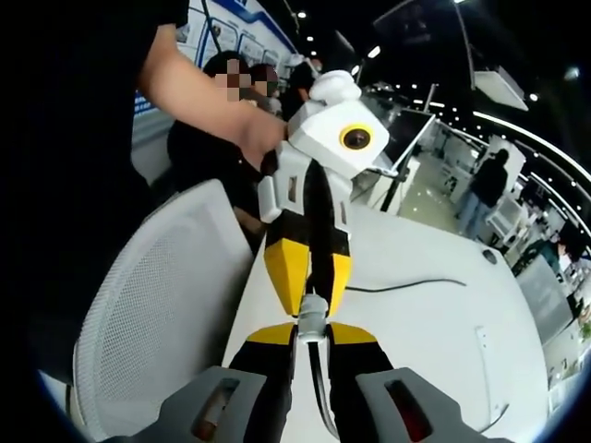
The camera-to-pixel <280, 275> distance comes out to 0.126 metres.
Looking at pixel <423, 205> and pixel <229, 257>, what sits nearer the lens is pixel <229, 257>.
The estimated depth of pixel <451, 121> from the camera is 3.574 metres.
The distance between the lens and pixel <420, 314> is 0.345 metres.
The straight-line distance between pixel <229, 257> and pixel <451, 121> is 6.022 metres.
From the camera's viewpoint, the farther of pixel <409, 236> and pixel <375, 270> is pixel <409, 236>.
